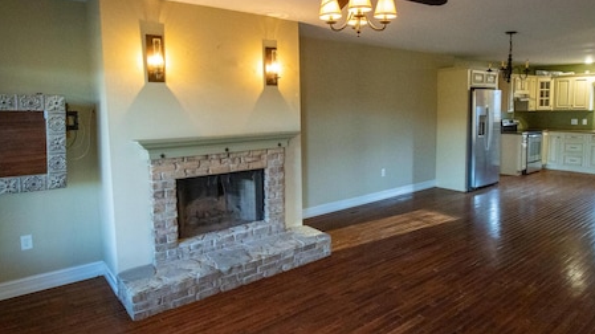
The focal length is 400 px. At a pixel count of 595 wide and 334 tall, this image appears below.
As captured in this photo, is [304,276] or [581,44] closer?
[304,276]

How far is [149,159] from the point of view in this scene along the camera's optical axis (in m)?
3.47

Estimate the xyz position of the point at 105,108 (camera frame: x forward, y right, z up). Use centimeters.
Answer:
(333, -152, 48)

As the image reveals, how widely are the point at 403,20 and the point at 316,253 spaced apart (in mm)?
2584

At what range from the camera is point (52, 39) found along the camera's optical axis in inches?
137

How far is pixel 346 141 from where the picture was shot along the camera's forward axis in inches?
222

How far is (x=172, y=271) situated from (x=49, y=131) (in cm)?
146

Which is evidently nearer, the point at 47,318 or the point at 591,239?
the point at 47,318

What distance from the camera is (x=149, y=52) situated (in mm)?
3387

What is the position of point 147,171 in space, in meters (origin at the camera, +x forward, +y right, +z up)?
(3.53, -1.25, -0.03)

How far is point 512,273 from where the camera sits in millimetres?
3449

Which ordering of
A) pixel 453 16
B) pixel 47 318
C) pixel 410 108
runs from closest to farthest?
pixel 47 318
pixel 453 16
pixel 410 108

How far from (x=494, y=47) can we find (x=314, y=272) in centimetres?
450

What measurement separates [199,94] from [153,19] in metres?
0.72

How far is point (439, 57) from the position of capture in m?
6.73

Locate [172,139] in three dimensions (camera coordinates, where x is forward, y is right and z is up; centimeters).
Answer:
(349, -104, 24)

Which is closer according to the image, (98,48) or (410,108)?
(98,48)

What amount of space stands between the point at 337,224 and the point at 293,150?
1.25 meters

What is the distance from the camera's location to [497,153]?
7019mm

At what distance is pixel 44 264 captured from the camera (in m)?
3.65

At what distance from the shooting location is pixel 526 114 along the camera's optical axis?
929 centimetres

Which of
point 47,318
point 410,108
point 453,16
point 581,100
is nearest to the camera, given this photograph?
point 47,318

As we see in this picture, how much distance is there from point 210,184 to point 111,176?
89 cm
